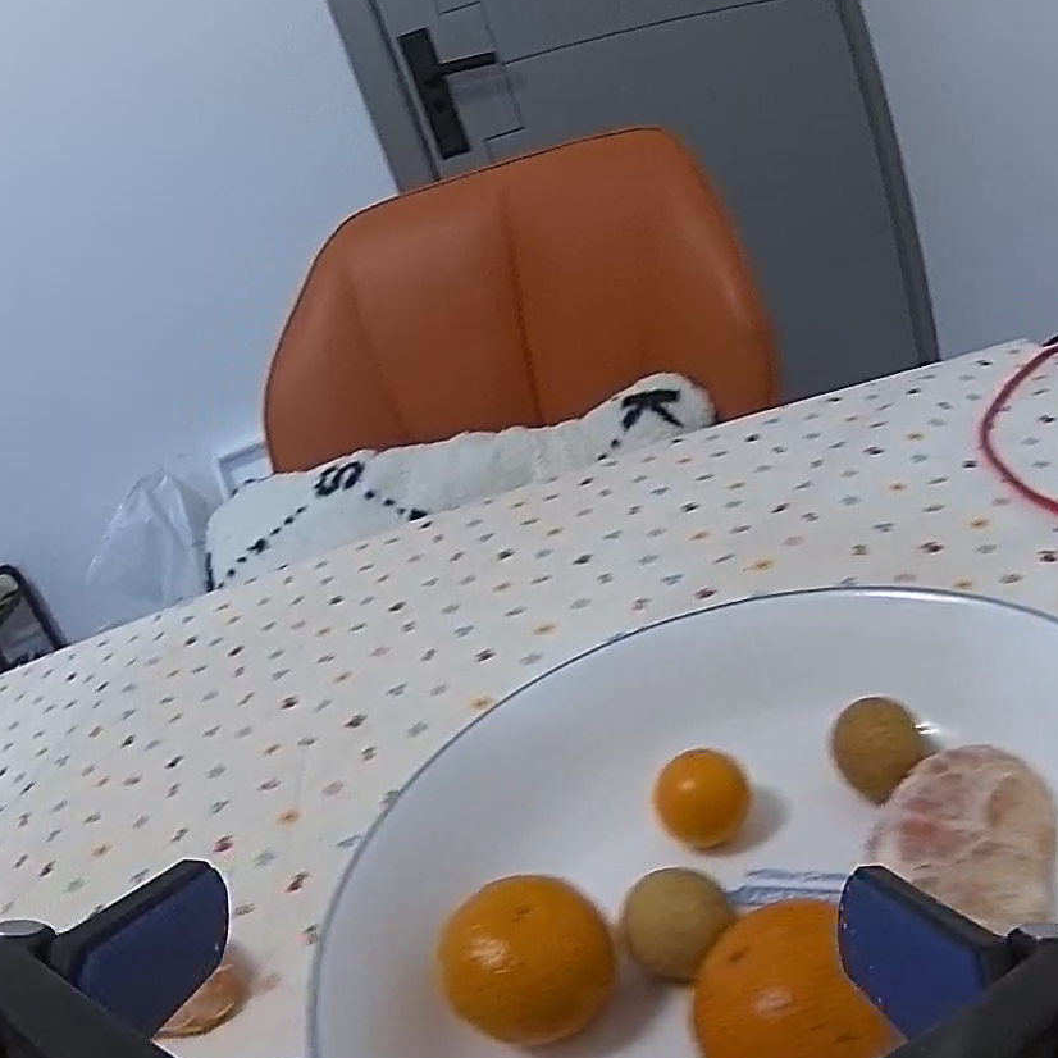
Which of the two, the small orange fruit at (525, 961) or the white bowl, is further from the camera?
white bowl
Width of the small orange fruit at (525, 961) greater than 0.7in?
Yes
